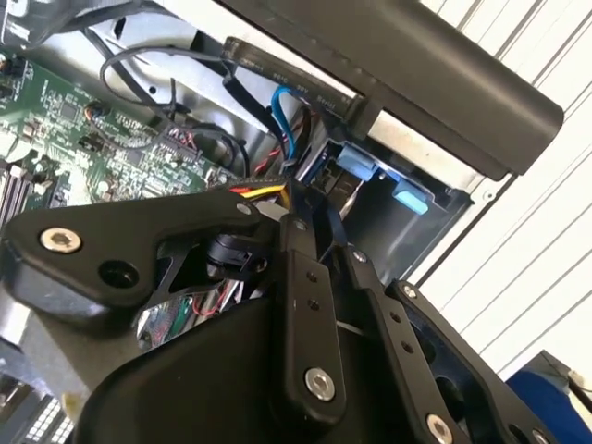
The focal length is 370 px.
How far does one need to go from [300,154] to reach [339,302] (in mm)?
114

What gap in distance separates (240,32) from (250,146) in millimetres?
183

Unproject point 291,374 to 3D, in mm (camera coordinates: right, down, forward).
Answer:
(-1, 26, 63)

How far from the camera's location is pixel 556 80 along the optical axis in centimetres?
29.2

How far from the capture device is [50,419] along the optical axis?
35.0cm

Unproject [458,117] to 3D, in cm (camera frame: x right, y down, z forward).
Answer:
(6.2, -4.0, 14.0)

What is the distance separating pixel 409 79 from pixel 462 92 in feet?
0.071

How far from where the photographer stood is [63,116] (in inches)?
11.55

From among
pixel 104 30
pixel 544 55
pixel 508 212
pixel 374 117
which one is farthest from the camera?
pixel 508 212

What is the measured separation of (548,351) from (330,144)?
0.573 meters

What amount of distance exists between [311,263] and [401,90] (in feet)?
0.260

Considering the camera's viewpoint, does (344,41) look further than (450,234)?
No

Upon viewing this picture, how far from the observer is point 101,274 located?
68 mm

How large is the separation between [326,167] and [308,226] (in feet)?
0.188

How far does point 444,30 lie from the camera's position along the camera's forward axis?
0.133m

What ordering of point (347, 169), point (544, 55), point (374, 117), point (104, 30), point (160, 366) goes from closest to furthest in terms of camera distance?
point (160, 366), point (374, 117), point (347, 169), point (104, 30), point (544, 55)

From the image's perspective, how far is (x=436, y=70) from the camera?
5.28 inches

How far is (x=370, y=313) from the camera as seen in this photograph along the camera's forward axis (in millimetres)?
92

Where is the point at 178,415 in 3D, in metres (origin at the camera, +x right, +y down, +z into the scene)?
(-0.018, 0.030, 0.056)

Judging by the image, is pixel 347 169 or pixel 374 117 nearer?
pixel 374 117

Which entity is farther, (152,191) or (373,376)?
(152,191)

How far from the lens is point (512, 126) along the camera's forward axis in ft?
0.463

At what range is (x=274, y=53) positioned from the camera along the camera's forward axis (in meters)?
0.133
